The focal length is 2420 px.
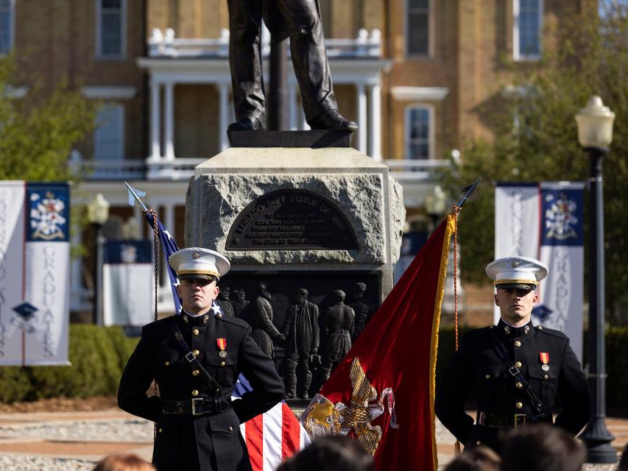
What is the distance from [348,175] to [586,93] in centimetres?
3248

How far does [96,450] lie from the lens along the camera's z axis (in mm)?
25588

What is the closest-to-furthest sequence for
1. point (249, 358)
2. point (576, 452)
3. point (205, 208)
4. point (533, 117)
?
point (576, 452) < point (249, 358) < point (205, 208) < point (533, 117)

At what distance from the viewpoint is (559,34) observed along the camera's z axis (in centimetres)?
7353

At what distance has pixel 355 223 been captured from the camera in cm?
1438

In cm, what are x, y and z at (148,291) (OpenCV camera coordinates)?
(-323, 108, 4723)

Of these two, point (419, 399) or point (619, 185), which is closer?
point (419, 399)

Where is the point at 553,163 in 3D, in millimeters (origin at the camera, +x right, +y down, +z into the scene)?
(4774, -1447, 48343)

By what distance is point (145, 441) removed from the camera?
89.8ft

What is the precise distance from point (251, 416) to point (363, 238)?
289 centimetres

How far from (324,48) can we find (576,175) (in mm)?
30449

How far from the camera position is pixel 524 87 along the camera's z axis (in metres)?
60.1

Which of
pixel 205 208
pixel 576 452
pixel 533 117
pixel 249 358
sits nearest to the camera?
pixel 576 452

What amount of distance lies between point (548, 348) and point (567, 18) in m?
50.6

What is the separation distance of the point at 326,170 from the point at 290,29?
1.15 metres

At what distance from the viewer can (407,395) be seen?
13.1 m

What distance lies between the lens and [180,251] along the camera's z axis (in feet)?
38.7

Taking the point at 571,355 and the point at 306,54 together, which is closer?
the point at 571,355

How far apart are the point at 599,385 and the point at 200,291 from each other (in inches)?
563

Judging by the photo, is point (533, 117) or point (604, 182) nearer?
point (604, 182)

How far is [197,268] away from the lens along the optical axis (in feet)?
38.1

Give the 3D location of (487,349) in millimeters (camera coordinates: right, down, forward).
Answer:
(842, 551, 11742)

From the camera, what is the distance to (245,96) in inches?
611
